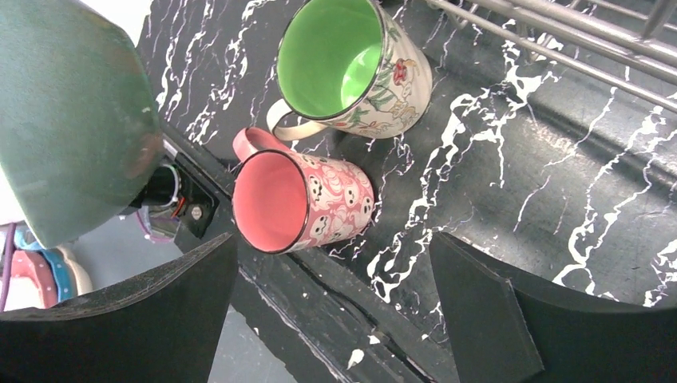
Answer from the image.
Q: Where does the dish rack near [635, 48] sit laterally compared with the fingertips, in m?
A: That's 0.120 m right.
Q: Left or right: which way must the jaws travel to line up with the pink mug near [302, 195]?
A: It's left for the pink mug near [302, 195].
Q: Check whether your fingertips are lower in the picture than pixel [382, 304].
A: No.
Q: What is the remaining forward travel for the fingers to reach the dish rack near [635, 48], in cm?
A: Roughly 4.9 cm ahead of the tips.
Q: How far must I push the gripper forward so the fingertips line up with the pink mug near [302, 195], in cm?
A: Looks like 10.1 cm.
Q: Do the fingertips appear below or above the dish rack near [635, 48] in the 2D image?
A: In the 2D image, the fingertips are below the dish rack near [635, 48].
